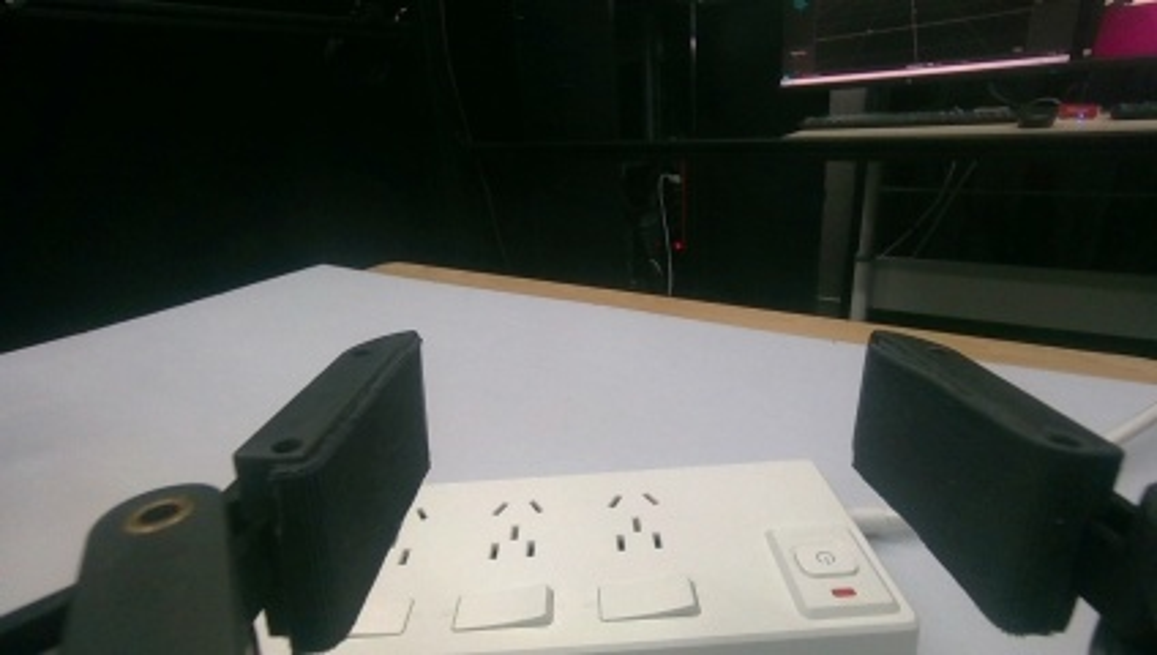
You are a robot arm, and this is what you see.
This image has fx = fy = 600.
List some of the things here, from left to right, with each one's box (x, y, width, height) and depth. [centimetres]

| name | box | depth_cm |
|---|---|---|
| white power strip | [338, 461, 579, 194] | 19.9 |
| computer mouse | [1018, 104, 41, 24] | 109.1 |

